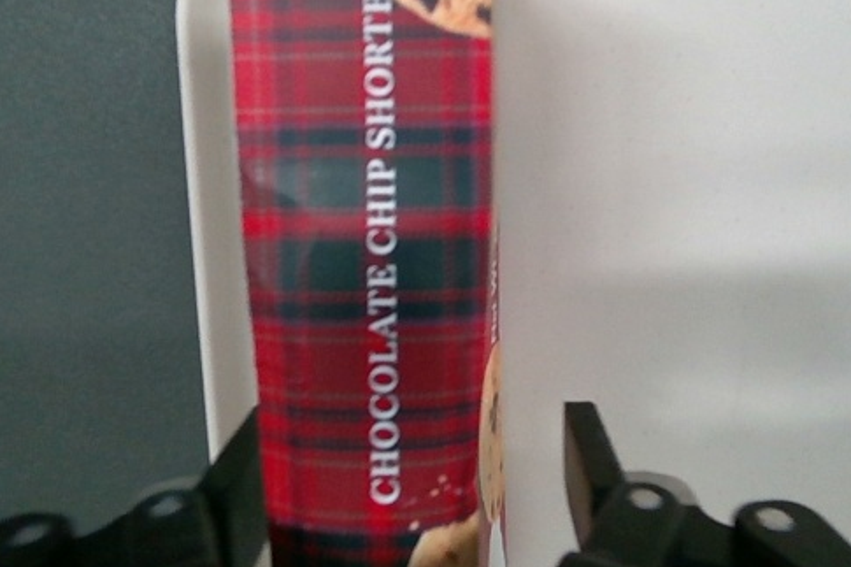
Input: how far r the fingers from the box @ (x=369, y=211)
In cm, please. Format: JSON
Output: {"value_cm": 8.5}
